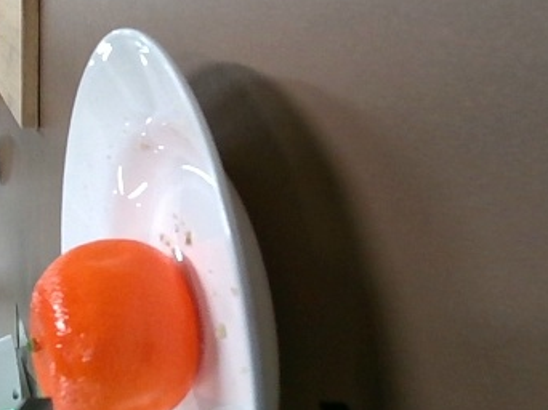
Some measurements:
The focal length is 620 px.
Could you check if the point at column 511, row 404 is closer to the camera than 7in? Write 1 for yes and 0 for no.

1

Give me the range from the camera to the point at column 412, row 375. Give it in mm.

143

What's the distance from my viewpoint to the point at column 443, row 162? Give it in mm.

132

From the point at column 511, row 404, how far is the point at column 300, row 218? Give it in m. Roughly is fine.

0.08

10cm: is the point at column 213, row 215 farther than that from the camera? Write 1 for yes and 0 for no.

1

